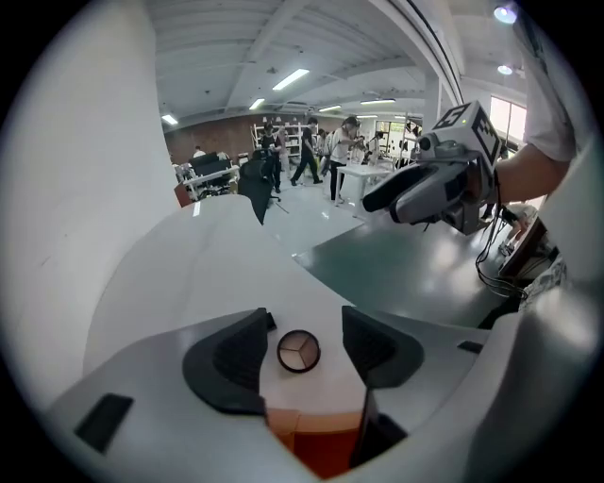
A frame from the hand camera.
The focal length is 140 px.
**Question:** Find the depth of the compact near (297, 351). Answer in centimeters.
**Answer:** Estimated at 13.2 cm.

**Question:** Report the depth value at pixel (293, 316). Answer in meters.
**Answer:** Maybe 0.180 m.

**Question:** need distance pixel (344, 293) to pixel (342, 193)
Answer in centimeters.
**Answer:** I get 238.9 cm.

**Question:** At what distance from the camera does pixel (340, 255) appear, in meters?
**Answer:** Maybe 1.347 m.

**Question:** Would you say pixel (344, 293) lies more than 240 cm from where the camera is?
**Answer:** no

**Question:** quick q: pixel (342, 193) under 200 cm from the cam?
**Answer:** no

